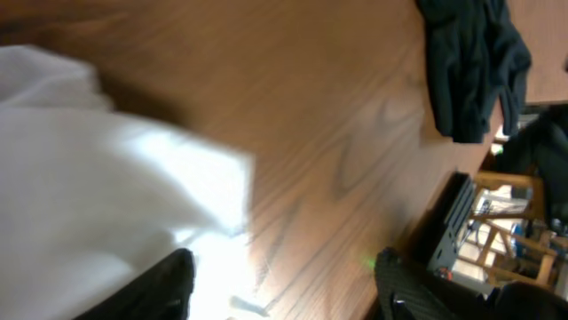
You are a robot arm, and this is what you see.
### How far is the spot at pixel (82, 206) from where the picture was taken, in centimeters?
About 15.6 cm from the camera.

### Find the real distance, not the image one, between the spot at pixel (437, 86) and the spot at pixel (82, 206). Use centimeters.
39.9 cm or so.

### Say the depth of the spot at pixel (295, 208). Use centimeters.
About 25.3 cm.

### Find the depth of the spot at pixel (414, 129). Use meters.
It's roughly 0.367 m from the lens.

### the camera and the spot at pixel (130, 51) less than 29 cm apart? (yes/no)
yes

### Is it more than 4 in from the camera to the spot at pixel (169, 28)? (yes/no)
yes

